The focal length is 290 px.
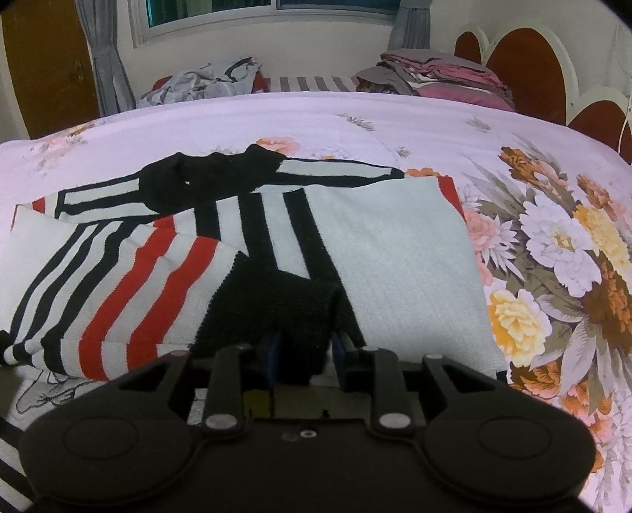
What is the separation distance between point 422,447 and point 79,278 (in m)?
0.241

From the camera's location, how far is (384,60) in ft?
3.675

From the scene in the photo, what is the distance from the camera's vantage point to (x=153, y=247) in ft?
0.641

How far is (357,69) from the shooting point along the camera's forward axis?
1.512m

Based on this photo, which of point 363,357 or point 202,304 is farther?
point 202,304

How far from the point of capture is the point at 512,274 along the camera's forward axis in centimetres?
20.5

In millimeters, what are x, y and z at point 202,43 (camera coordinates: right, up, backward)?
(-650, 1354, -1292)

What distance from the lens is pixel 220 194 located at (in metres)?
0.254

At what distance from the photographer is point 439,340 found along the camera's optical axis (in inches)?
6.34

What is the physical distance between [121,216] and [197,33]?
175.6cm

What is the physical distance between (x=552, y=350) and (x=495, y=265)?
0.285 feet

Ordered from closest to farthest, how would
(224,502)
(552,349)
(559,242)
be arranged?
(224,502)
(552,349)
(559,242)

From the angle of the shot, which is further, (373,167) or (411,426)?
(373,167)

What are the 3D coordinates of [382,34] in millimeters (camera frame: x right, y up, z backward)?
(445, 1452, -1352)

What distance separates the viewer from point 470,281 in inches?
7.42

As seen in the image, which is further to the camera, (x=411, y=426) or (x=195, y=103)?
(x=195, y=103)

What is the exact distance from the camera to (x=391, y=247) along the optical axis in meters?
0.202

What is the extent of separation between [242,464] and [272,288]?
13.3 cm

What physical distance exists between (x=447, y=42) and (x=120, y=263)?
2.113 meters

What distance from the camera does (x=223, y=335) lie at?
153 mm

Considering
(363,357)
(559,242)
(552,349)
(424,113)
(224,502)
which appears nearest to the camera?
(224,502)

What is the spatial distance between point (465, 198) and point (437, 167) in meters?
0.058

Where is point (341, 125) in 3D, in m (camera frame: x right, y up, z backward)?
(0.040, 0.191, -0.358)
